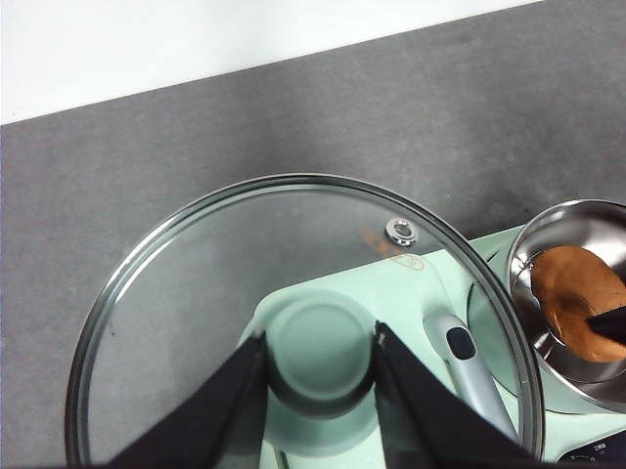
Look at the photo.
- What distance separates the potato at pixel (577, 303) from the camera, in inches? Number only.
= 13.5
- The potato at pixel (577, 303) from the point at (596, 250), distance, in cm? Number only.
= 4.9
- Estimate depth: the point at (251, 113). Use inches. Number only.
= 21.4
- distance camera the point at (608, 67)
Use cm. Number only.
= 58.2
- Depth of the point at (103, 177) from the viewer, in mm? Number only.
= 506
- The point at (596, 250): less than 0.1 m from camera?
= no
